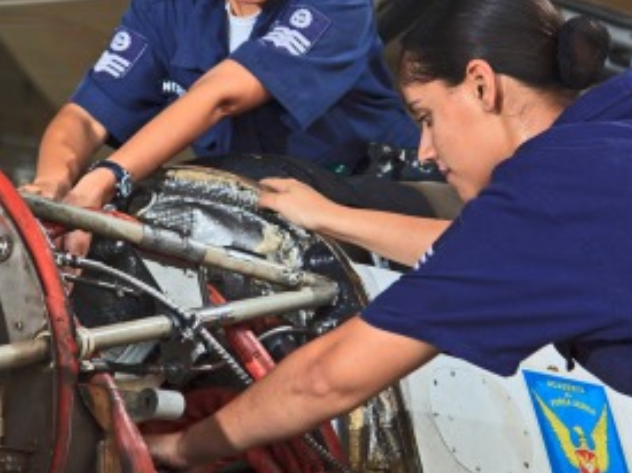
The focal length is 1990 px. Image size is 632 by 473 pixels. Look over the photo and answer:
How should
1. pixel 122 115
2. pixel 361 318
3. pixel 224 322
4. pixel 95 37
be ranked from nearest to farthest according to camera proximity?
pixel 361 318 < pixel 224 322 < pixel 122 115 < pixel 95 37

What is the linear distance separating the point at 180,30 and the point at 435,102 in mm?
1194

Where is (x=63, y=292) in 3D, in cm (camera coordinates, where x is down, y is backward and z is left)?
(8, -275, 35)

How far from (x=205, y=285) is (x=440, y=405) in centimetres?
46

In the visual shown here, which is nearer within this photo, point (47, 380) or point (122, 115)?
point (47, 380)

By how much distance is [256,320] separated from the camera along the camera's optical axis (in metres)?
3.29

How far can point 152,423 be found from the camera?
3.16m

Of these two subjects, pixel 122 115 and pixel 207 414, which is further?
pixel 122 115

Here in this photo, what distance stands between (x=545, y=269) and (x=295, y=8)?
4.27 ft

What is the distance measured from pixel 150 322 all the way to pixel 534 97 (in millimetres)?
672

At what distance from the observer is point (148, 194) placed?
3465 mm

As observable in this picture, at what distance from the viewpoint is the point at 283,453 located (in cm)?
321

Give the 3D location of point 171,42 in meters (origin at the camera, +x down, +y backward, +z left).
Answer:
(-0.38, -3.89, 0.28)

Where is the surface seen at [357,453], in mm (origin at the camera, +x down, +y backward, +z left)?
(355, -3268, -68)

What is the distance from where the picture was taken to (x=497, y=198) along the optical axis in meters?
2.51

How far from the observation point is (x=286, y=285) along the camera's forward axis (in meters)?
3.35

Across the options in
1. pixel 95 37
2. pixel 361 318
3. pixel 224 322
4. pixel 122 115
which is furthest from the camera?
pixel 95 37

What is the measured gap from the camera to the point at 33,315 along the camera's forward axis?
8.96 ft

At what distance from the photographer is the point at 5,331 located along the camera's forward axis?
2755 millimetres

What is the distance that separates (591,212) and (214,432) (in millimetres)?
646

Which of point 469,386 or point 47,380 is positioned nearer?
point 47,380

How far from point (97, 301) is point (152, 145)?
15.1 inches

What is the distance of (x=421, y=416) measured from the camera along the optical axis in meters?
3.35
